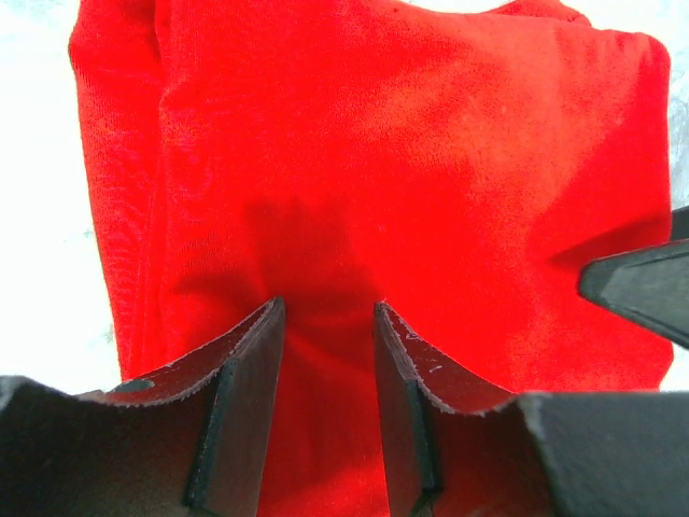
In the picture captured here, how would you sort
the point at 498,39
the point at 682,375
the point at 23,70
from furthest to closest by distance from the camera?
the point at 682,375 > the point at 498,39 > the point at 23,70

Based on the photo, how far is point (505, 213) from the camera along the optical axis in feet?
0.537

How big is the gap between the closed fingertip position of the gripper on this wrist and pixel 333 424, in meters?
0.042

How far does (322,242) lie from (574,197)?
4.50 inches

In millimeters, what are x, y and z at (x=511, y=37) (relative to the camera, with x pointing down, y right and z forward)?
(-84, 63, 157)

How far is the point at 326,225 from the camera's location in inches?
5.56

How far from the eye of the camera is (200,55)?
0.398ft

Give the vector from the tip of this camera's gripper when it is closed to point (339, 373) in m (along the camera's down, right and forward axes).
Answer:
(0.023, 0.005, 0.003)

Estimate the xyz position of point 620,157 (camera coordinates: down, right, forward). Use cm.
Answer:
(-4.6, 12.3, 18.5)

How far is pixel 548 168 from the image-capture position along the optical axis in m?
0.172

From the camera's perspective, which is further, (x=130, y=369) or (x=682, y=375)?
(x=682, y=375)

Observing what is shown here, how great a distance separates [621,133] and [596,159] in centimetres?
1.7

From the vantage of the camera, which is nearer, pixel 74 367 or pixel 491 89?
pixel 74 367

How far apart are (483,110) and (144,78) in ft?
0.378

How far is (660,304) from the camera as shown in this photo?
13.4 centimetres

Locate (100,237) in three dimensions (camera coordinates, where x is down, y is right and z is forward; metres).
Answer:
(-0.007, -0.073, 0.126)

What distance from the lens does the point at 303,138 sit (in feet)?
0.442

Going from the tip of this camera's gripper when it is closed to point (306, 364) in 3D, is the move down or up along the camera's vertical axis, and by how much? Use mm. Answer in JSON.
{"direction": "down", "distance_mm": 19}

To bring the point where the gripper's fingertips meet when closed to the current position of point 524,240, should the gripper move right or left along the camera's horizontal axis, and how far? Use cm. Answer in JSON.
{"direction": "right", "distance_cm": 7.9}

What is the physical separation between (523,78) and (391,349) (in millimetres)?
124

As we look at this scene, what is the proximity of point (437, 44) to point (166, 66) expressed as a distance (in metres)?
0.089

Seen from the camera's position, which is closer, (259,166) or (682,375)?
(259,166)

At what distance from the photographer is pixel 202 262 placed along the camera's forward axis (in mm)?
128

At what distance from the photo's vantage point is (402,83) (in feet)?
0.469

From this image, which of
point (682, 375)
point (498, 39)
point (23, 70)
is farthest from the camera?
point (682, 375)

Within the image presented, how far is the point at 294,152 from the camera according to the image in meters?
0.134

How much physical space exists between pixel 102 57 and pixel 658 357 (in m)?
0.250
